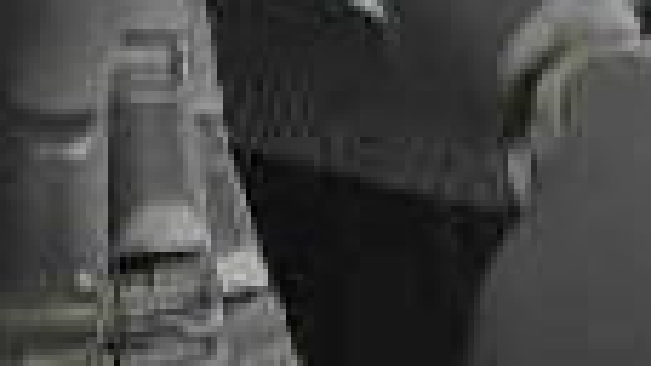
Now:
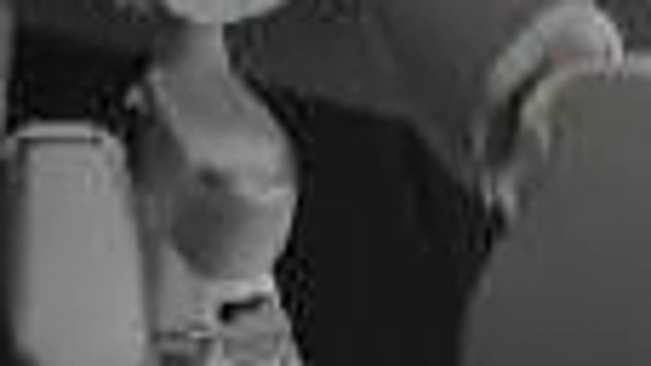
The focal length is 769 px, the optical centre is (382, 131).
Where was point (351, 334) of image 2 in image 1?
out of view
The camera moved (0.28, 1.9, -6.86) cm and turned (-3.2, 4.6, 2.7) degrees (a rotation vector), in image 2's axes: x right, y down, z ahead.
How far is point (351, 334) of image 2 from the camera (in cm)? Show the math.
In image 1: out of view, so can't triangulate
Depth ≈ 130.4 cm
